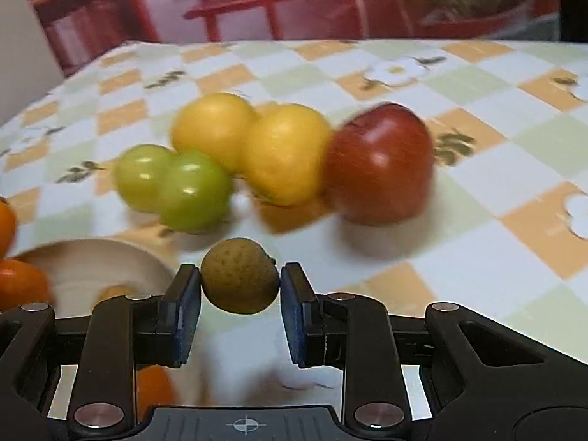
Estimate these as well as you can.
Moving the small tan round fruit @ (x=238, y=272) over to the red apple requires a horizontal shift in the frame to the right.
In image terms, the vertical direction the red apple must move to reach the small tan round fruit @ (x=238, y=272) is down.
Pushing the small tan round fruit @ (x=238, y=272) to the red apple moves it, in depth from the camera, farther
